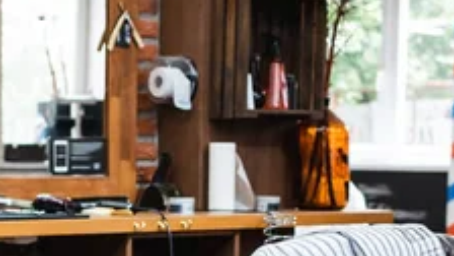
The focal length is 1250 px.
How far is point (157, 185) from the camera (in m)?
3.750
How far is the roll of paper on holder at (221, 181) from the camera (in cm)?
382.6
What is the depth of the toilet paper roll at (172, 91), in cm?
383.3
